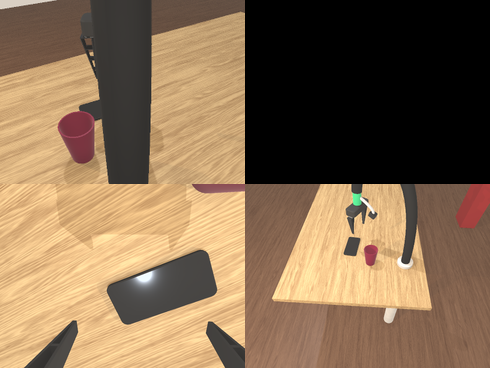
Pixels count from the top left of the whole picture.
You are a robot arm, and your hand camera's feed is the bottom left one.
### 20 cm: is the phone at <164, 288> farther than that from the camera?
yes

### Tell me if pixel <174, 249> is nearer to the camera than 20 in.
yes

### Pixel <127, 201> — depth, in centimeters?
21 cm

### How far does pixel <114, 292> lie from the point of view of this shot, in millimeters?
246 mm

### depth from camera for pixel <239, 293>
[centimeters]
24 cm

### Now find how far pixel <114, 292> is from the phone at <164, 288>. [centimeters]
8 cm

